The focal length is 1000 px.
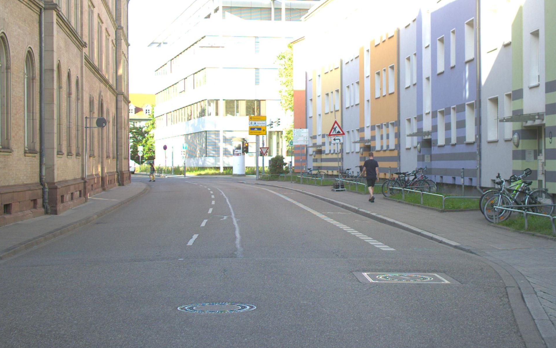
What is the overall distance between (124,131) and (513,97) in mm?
37780

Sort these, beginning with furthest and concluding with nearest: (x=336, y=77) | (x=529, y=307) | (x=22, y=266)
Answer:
(x=336, y=77)
(x=22, y=266)
(x=529, y=307)

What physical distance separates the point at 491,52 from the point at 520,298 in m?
21.5

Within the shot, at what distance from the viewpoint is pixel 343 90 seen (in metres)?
65.9

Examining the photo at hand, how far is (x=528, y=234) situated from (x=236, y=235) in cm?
591

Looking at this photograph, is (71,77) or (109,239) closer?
(109,239)

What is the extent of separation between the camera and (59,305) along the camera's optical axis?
10.2 m

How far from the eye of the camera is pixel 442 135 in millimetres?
39341

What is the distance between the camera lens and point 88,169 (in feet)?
120

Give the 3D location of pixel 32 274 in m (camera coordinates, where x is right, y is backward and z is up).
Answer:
(-3.34, -13.57, -1.36)

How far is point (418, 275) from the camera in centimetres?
1326

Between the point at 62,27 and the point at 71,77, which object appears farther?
the point at 71,77

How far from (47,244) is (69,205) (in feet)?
31.2

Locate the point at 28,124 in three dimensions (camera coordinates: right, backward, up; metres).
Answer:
(-6.43, -25.64, 1.25)

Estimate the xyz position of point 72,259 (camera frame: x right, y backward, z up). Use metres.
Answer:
(-3.31, -16.09, -1.36)

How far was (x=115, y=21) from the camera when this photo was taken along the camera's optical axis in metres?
54.9

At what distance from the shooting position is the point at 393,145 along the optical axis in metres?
51.1

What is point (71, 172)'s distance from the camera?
103ft

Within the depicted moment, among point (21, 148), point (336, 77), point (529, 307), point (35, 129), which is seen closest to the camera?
point (529, 307)

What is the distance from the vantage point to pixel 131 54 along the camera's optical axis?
64221 millimetres

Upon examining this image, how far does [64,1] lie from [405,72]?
2282cm

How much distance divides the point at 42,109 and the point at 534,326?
20.7 metres

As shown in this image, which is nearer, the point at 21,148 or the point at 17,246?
the point at 17,246
